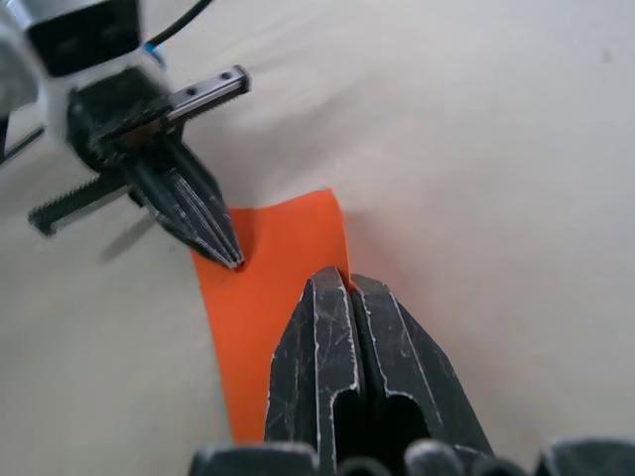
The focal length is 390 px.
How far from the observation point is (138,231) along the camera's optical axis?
0.195 metres

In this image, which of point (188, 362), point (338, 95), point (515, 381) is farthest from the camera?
point (338, 95)

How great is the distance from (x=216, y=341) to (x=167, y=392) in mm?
24

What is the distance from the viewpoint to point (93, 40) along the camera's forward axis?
0.462 ft

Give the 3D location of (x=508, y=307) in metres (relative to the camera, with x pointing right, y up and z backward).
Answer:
(0.053, -0.020, -0.107)

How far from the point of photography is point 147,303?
16.3cm

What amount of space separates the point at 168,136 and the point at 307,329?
140 mm

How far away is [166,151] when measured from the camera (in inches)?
6.84

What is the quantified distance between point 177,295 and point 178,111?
0.256 ft

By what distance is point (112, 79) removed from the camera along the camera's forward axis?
6.68 inches

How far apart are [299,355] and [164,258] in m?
0.131

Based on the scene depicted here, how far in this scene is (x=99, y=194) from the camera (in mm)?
173

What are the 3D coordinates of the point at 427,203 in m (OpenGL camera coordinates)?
(0.039, 0.011, -0.137)

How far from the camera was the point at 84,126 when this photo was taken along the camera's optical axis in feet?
0.533

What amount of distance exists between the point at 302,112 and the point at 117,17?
0.088 meters

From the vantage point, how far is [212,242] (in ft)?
0.511

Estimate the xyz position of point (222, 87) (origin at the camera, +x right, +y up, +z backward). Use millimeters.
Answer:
(-43, 66, -173)

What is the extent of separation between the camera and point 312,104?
0.198 m

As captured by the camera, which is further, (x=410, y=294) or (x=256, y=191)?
(x=256, y=191)

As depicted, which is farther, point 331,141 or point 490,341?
point 331,141

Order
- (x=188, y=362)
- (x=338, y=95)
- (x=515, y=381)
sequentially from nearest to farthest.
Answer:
(x=515, y=381) < (x=188, y=362) < (x=338, y=95)

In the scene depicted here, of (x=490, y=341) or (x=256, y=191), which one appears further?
(x=256, y=191)
